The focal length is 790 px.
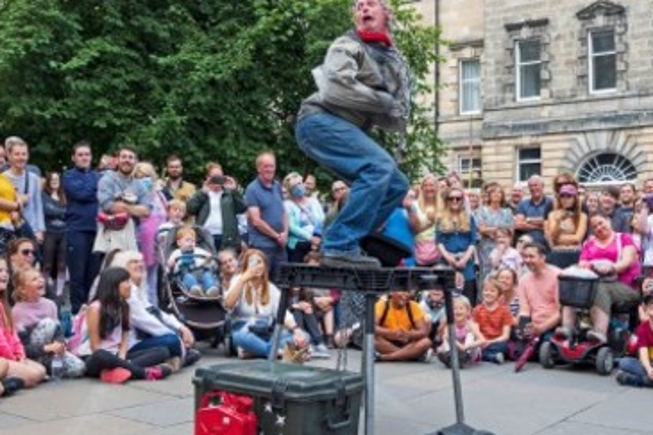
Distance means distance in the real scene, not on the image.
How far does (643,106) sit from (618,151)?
1.70 metres

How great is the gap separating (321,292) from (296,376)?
219 inches

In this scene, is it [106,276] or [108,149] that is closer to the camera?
[106,276]

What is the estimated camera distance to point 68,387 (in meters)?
6.91

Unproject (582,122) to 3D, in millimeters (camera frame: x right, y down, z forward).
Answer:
(9029, -3344, 27641)

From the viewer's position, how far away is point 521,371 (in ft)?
28.2

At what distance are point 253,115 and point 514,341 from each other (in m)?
10.0

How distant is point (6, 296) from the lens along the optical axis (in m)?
7.36

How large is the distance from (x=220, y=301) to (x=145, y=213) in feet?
4.52

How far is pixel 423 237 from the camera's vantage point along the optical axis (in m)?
11.0

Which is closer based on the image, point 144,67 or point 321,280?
point 321,280

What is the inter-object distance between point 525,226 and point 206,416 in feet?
25.5

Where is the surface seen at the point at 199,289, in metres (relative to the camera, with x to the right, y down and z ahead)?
(-1.48, 0.83, 9.32)

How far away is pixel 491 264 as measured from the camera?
11.1 metres

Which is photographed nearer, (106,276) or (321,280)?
(321,280)

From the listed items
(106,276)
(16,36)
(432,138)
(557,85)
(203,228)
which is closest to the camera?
(106,276)

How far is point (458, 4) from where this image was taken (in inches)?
1302

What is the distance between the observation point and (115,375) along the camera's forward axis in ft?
23.8

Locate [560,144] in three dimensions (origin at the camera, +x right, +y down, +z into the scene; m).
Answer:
(8.39, -2.62, 28.06)

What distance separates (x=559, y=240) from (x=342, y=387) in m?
6.25

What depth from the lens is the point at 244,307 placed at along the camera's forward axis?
9.19 m

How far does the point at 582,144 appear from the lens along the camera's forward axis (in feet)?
90.7

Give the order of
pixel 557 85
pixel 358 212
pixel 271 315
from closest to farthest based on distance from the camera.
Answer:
pixel 358 212, pixel 271 315, pixel 557 85
